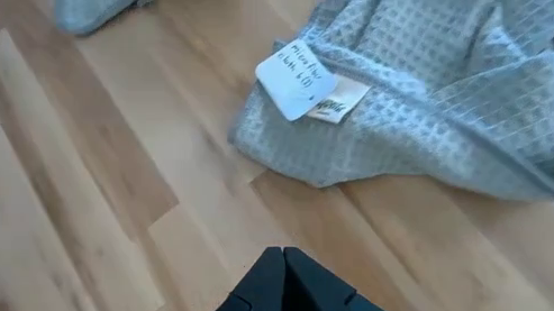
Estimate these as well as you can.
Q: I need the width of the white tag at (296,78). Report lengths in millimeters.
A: Maybe 36 mm.
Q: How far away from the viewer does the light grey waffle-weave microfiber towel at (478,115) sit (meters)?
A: About 0.194 m.
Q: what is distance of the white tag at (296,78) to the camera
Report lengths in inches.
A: Approximately 8.7 in.
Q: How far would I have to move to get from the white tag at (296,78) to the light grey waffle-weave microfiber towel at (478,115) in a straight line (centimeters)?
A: I get 10.2 cm.
